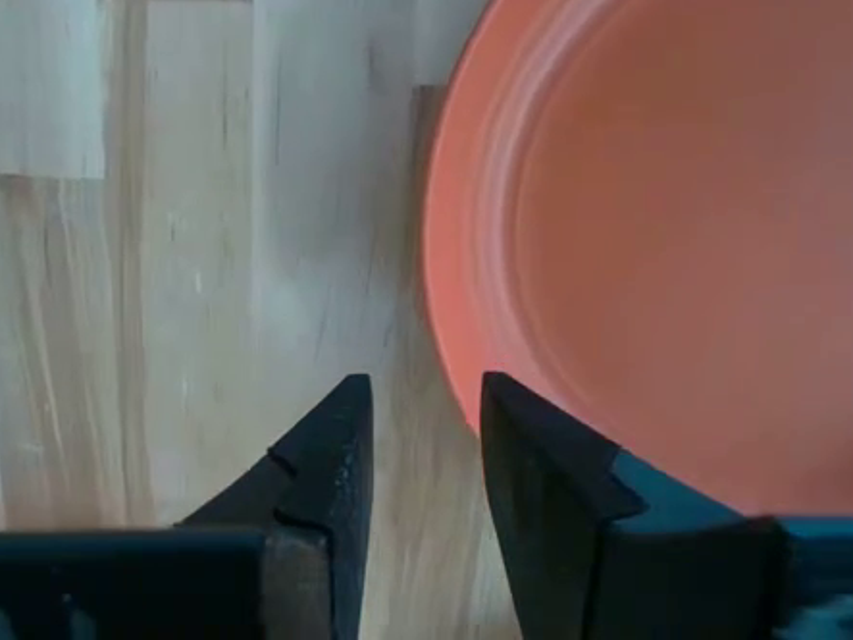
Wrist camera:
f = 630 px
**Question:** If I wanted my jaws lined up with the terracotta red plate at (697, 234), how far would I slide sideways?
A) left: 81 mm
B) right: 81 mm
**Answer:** B) right: 81 mm

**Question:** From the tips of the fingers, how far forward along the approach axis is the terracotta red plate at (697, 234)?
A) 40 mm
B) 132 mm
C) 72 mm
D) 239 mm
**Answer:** C) 72 mm

